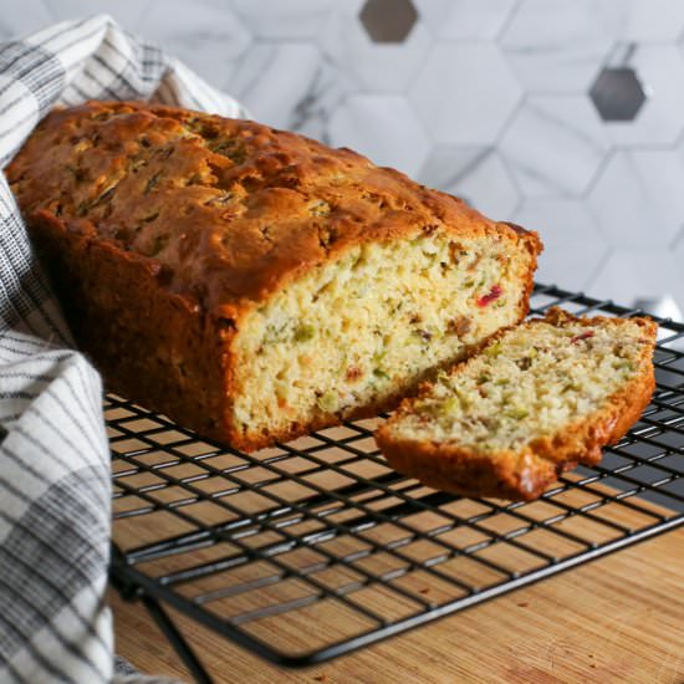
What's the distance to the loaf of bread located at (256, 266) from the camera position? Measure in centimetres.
54.0 cm
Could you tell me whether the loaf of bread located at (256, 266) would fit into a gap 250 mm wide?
Yes
